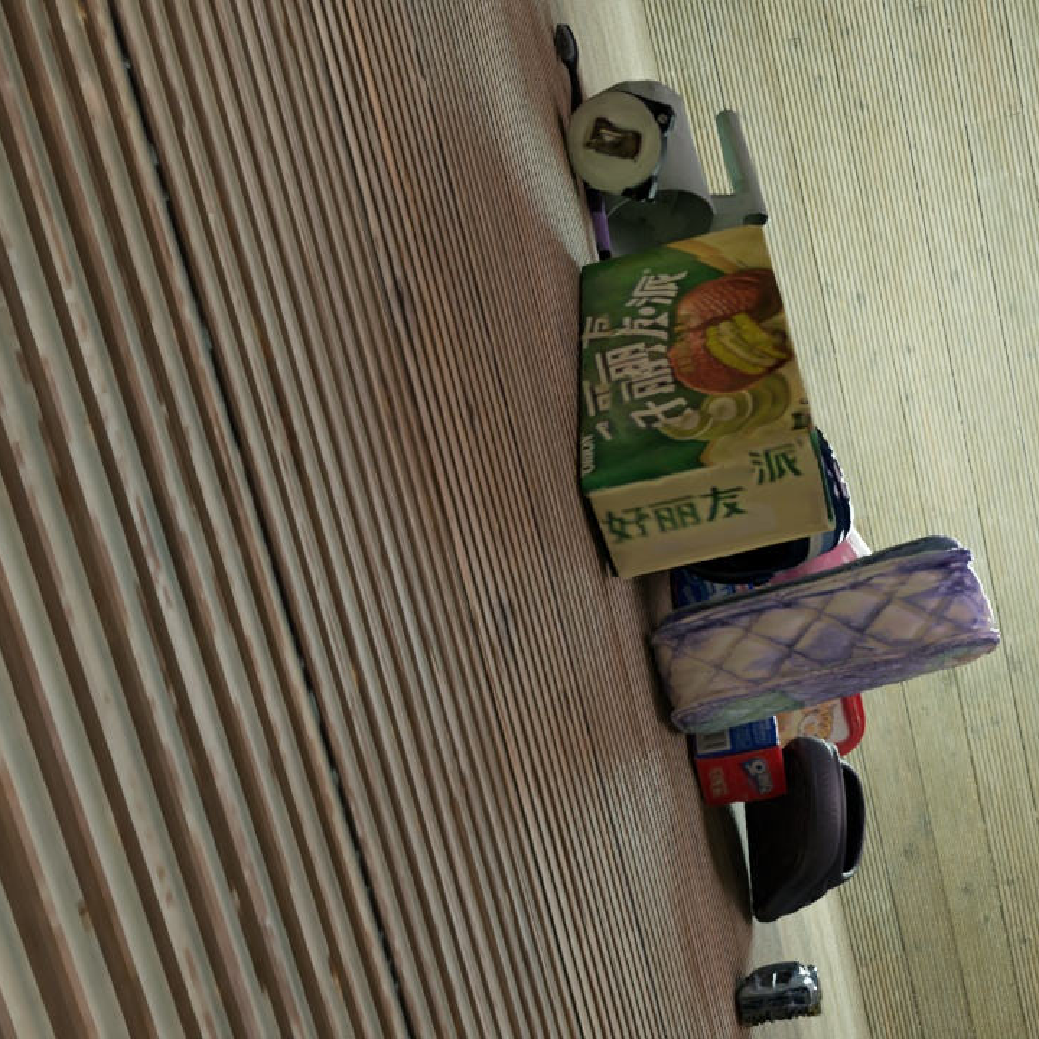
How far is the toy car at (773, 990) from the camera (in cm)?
82.3
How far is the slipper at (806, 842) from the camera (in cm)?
93.2
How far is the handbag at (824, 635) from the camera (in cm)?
76.8
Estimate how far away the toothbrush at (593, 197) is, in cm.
90.6
